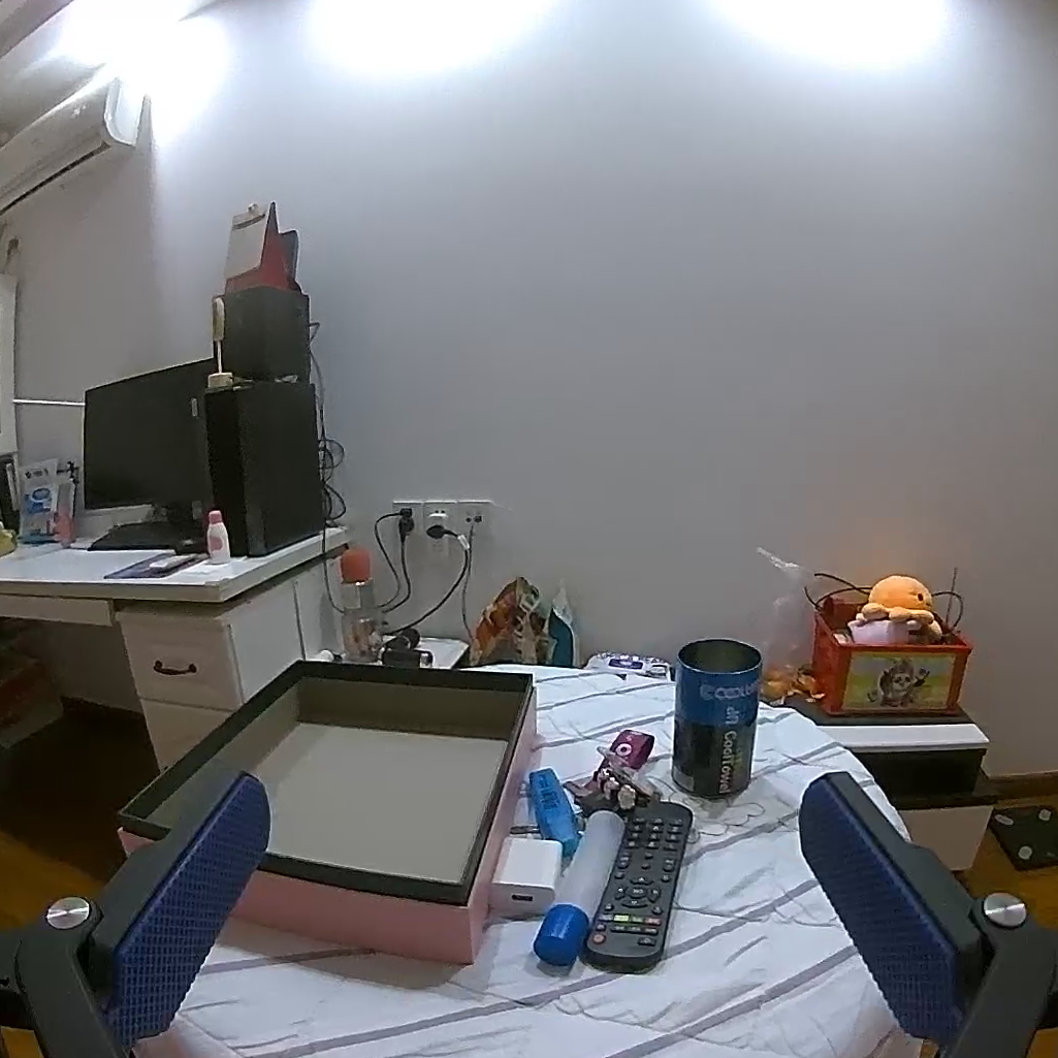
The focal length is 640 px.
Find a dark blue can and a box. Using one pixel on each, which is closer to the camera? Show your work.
Dark blue can: pixel (715, 732), depth ≈ 44.1 cm
Box: pixel (378, 907), depth ≈ 30.1 cm
Depths: 30.1 < 44.1
Closer to the camera: box
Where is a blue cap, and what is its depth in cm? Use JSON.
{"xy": [562, 934], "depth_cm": 30.5}
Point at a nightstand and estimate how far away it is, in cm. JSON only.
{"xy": [904, 737], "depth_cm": 108.9}
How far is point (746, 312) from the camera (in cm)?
122.7
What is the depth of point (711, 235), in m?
1.195
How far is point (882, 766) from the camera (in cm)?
110.5
